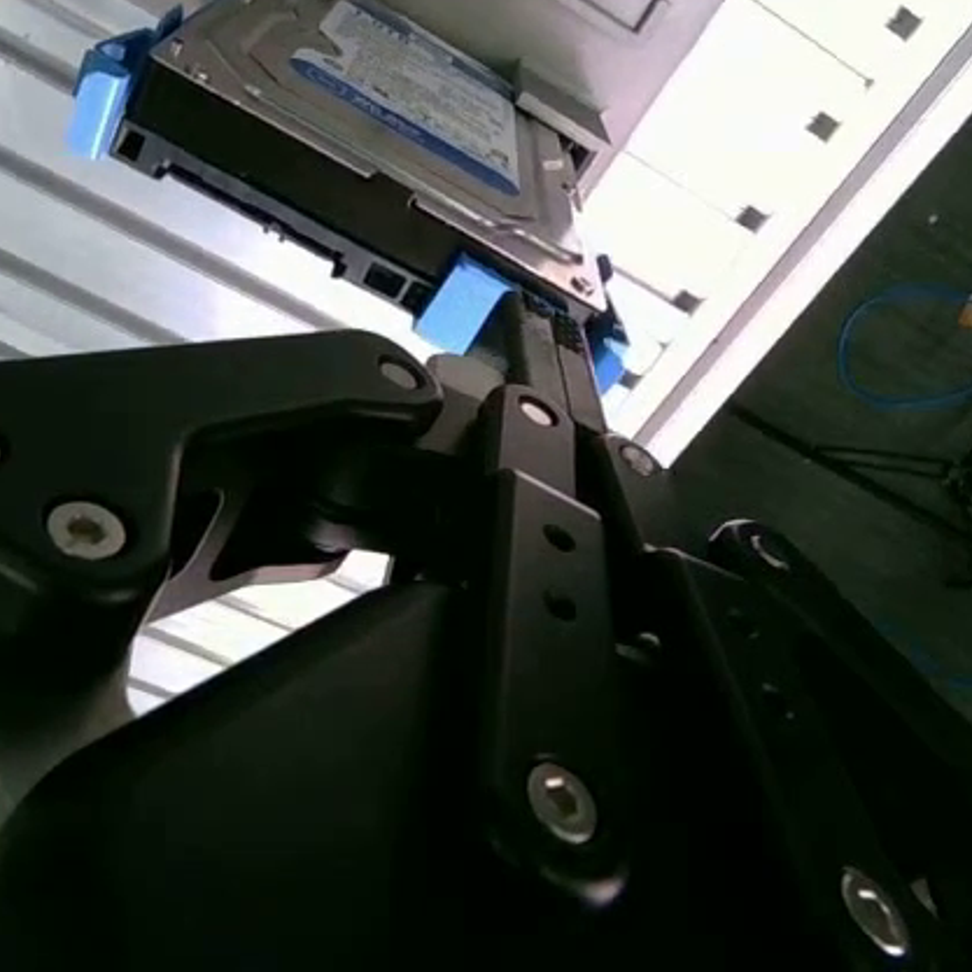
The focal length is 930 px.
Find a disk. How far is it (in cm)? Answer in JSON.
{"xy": [385, 99], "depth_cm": 21.3}
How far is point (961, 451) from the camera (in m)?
1.348
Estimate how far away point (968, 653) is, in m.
1.559
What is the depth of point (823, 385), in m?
1.291
